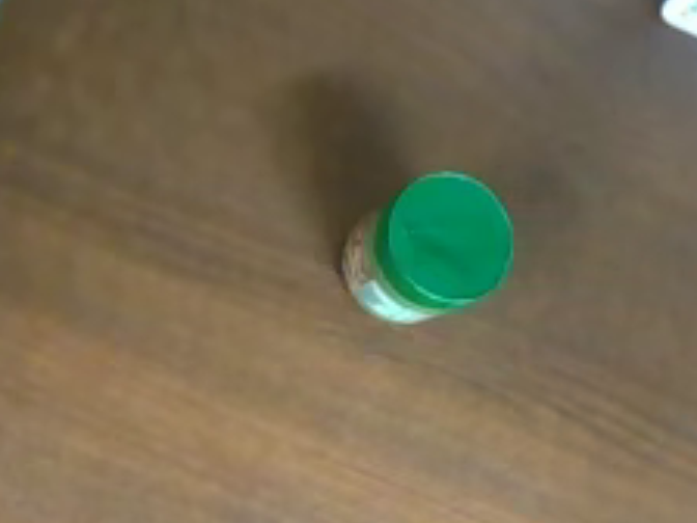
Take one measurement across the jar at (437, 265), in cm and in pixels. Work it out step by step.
True size ≈ 6.3 cm
Endpoints: (393, 199), (466, 308)
Size in pixels = √((466 - 393)² + (308 - 199)²) = 131 px
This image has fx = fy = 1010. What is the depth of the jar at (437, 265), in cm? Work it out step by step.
Distance = focal length · true size / size in pixels = 1010 · 6.3 / 131 = 48.6 cm
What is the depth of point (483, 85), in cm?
63.6
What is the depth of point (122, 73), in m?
0.575
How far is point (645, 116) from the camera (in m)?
0.661
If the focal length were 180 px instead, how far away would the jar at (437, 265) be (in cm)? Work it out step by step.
Distance = focal length · true size / size in pixels = 180 · 6.3 / 131 = 8.7 cm
